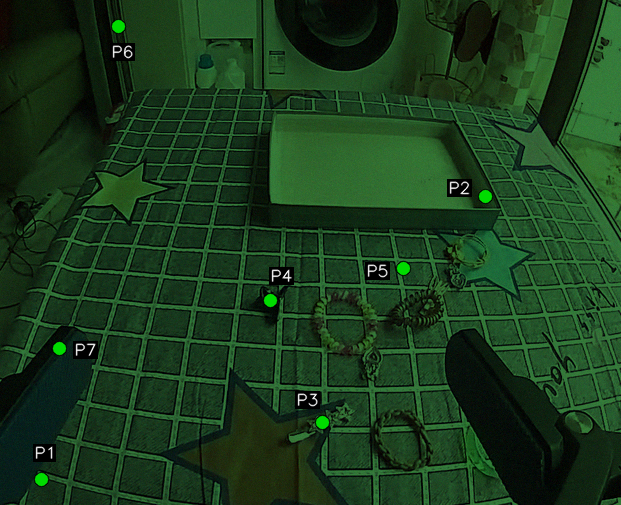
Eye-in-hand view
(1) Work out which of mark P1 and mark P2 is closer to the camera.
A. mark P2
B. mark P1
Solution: B
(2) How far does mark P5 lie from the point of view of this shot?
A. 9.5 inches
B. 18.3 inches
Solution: B
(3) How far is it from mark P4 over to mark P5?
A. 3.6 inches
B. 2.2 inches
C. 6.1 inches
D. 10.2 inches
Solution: C
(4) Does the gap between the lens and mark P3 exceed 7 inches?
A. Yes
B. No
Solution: A
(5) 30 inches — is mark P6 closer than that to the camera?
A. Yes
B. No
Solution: B
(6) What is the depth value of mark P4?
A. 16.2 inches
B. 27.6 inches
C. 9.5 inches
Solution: A
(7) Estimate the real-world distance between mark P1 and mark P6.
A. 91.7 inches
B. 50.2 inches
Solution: B
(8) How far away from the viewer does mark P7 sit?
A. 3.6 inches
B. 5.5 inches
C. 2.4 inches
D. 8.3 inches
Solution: A
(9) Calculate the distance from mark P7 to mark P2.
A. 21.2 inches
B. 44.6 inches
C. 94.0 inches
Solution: A
